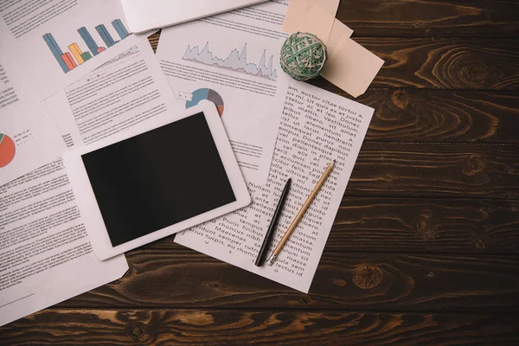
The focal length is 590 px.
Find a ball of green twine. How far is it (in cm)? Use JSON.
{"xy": [303, 56], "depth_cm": 83.1}
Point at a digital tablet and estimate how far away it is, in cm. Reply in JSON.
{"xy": [156, 180], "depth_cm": 87.6}
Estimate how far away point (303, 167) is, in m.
0.887
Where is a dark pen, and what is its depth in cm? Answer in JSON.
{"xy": [272, 225], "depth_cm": 87.4}
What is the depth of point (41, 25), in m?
0.896
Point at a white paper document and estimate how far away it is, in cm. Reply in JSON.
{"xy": [304, 165], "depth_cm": 88.8}
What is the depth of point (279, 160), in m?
0.888
